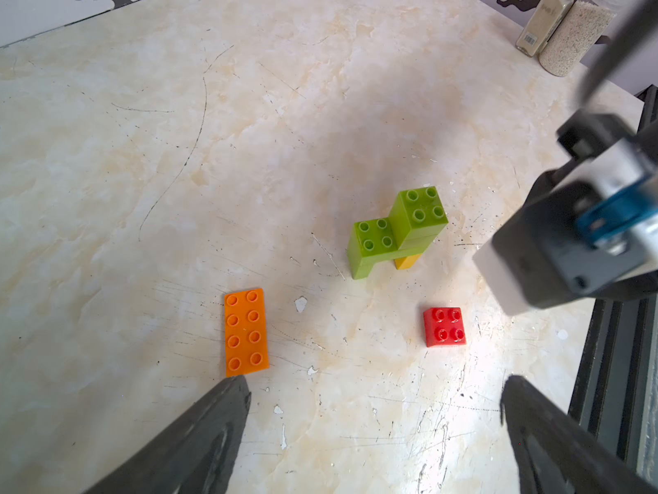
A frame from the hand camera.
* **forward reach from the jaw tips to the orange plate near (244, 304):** 0.128 metres
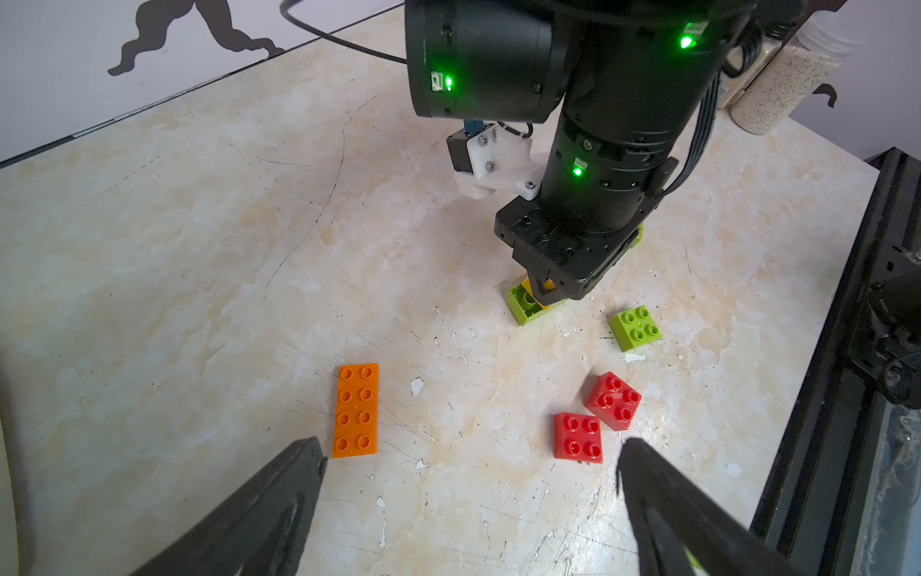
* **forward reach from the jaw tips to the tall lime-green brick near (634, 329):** 0.183 metres
